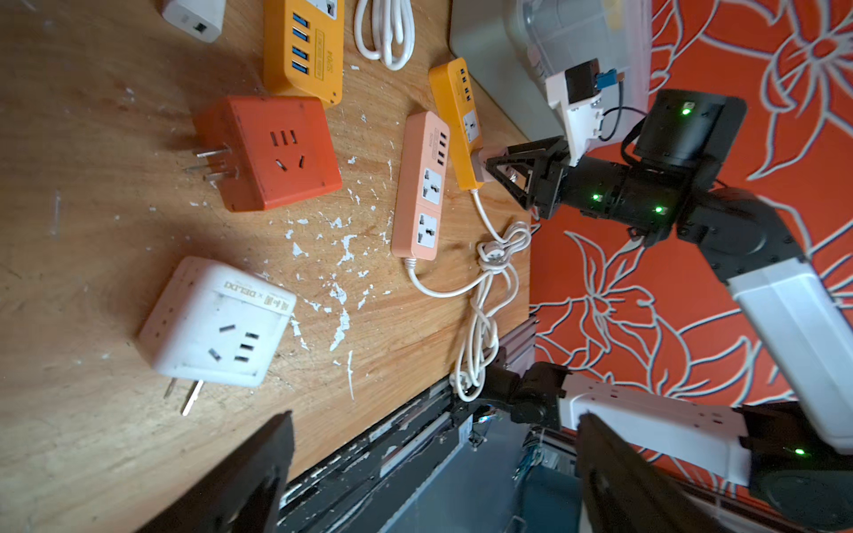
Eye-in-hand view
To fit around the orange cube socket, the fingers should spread 7.9 centimetres.
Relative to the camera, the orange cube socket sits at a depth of 17.5 centimetres.
